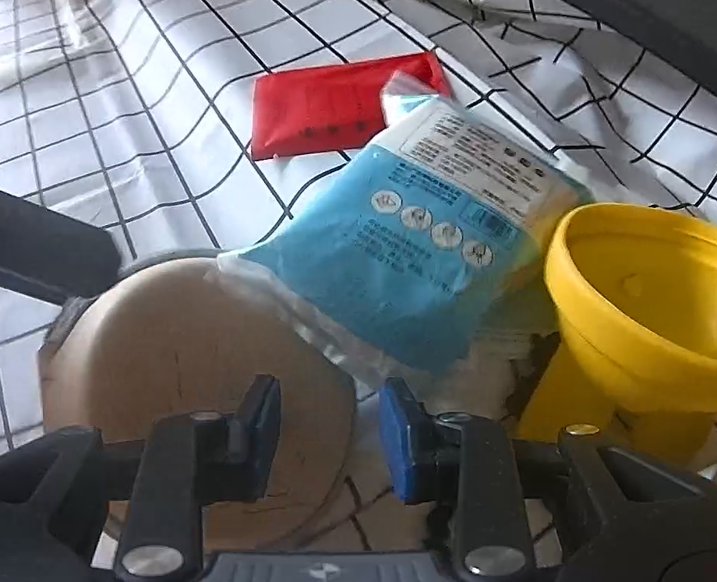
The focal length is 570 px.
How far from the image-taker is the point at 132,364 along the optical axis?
0.14 metres

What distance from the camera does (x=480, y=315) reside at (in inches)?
6.95

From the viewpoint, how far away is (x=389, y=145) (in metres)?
0.19

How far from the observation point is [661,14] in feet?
0.81

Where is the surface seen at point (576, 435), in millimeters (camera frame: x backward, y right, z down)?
(-89, 36, 24)

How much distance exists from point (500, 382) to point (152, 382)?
0.12 m

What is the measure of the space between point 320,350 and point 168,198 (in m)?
0.16

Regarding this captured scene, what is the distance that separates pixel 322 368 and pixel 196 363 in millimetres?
37

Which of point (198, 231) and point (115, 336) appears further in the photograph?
point (198, 231)

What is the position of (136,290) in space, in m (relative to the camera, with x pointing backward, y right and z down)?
(-0.146, -0.058, 0.000)

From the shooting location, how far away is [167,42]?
0.34 metres

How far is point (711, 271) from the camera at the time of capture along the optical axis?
0.594 ft

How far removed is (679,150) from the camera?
30.5cm

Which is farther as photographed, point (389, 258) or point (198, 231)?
point (198, 231)

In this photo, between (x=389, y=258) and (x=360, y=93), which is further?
(x=360, y=93)

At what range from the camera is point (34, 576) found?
0.164 feet

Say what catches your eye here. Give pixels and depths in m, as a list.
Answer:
- blue packet (396, 259): 0.174 m
- yellow funnel (669, 313): 0.185 m

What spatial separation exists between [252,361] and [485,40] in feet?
0.93
